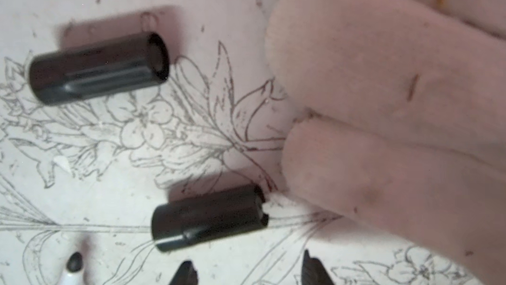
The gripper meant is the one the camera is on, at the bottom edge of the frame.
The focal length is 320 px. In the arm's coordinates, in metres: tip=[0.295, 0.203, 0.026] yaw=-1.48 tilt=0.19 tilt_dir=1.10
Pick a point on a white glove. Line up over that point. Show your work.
White glove: at (492, 65)
Going straight down, the gripper lands at: (252, 238)
Error right in the picture ≈ 0.052 m
Error up in the picture ≈ 0.063 m
Picture right, in the arm's axes = (cos(yaw), sin(yaw)) = (cos(-1.48), sin(-1.48)) = (0.091, -0.996)
Picture up, in the arm's axes = (-sin(yaw), cos(yaw)) = (0.996, 0.091)
Move = error right × picture right + error up × picture up = 0.052 × (0.091, -0.996) + 0.063 × (0.996, 0.091) = (0.067, -0.046) m
Target = tip + move = (0.295, 0.203) + (0.067, -0.046) = (0.362, 0.157) m
Length of the move = √(0.067² + (-0.046)²) = 0.081 m
Lined up before moving (within 0.02 m)? 0.081 ≥ 0.02, so no
